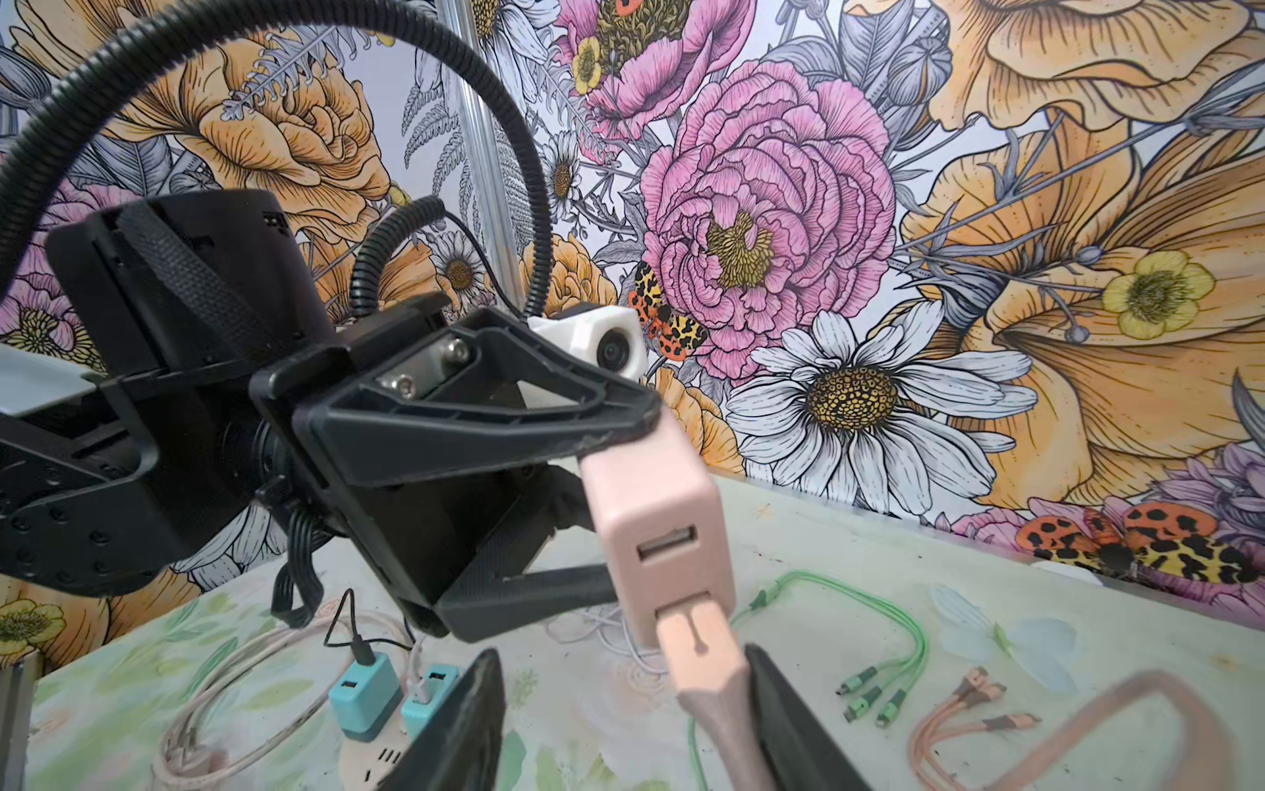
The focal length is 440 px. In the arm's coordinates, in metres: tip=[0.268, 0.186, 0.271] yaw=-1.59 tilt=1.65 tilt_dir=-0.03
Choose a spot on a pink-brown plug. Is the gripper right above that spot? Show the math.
Pink-brown plug: pixel (651, 521)
Where the gripper would land: (623, 666)
Offset right in the picture ≈ 0.009 m
Offset up in the picture ≈ 0.004 m
Picture right, in the arm's axes = (cos(yaw), sin(yaw)) = (cos(-1.59), sin(-1.59)) = (-0.019, -1.000)
Picture up, in the arm's axes = (-sin(yaw), cos(yaw)) = (1.000, -0.019)
Move = offset right × picture right + offset up × picture up = 0.009 × (-0.019, -1.000) + 0.004 × (1.000, -0.019) = (0.004, -0.009) m
Goal = tip + move = (0.268, 0.186) + (0.004, -0.009) = (0.272, 0.177) m
Distance to move = √(0.004² + (-0.009)²) = 0.010 m
Lined up (within 0.02 m)? 0.010 < 0.02, so yes
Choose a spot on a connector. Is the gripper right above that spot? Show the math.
Connector: pixel (699, 651)
Where the gripper would land: (623, 666)
Offset right in the picture ≈ 0.016 m
Offset up in the picture ≈ -0.005 m (measured parallel to the ground, though from here the point appears above the landing spot)
Picture right, in the arm's axes = (cos(yaw), sin(yaw)) = (cos(-1.59), sin(-1.59)) = (-0.019, -1.000)
Picture up, in the arm's axes = (-sin(yaw), cos(yaw)) = (1.000, -0.019)
Move = offset right × picture right + offset up × picture up = 0.016 × (-0.019, -1.000) + (-0.005) × (1.000, -0.019) = (-0.005, -0.016) m
Goal = tip + move = (0.268, 0.186) + (-0.005, -0.016) = (0.263, 0.170) m
Distance to move = √((-0.005)² + (-0.016)²) = 0.017 m
Lined up (within 0.02 m)? 0.017 < 0.02, so yes
